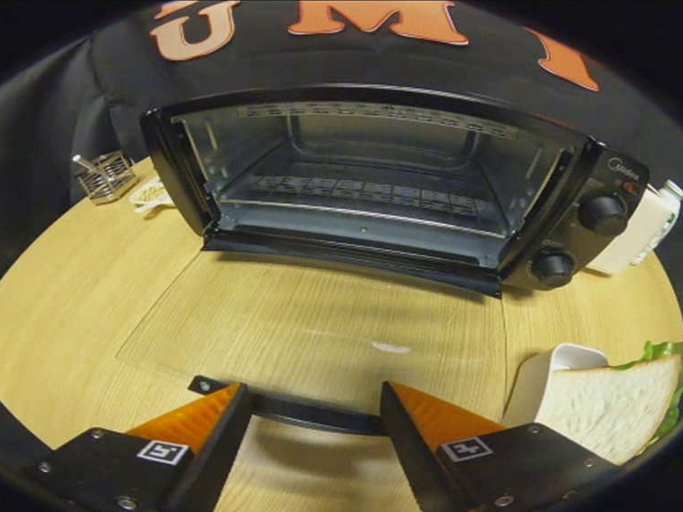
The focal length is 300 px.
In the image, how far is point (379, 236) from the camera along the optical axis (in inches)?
11.17

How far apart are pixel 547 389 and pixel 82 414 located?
41.9 cm

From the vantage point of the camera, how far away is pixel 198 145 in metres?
0.238

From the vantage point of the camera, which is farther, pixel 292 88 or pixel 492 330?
pixel 492 330

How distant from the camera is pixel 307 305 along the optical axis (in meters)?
0.262

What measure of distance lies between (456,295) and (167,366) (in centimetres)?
27.9

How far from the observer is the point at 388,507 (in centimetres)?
12.8

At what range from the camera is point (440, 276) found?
0.811 feet

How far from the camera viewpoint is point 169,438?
0.077 meters

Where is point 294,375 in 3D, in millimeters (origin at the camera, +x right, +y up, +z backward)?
(-36, -107, -213)

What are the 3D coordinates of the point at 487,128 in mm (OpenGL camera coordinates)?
(95, 97, -159)

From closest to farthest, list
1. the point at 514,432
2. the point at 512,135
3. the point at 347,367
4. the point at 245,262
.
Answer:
the point at 514,432
the point at 512,135
the point at 347,367
the point at 245,262

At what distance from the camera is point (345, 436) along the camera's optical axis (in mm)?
171

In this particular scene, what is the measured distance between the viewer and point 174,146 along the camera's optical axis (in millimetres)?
218

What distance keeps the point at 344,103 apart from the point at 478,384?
25.5 cm

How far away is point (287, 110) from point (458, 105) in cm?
11.6

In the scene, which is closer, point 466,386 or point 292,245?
point 466,386

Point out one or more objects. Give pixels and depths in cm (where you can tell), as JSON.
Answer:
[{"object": "black toaster oven", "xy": [398, 178]}, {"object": "wire basket", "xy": [105, 175]}, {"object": "white carton", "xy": [642, 228]}, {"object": "wooden table", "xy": [64, 313]}, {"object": "small dish", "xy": [150, 194]}, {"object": "white dish", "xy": [543, 377], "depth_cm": 16.2}]
